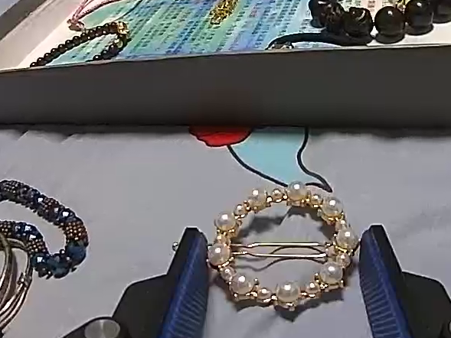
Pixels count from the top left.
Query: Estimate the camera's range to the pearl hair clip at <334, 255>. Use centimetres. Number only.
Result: 12.2
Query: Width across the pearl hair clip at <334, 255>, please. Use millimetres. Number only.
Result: 39
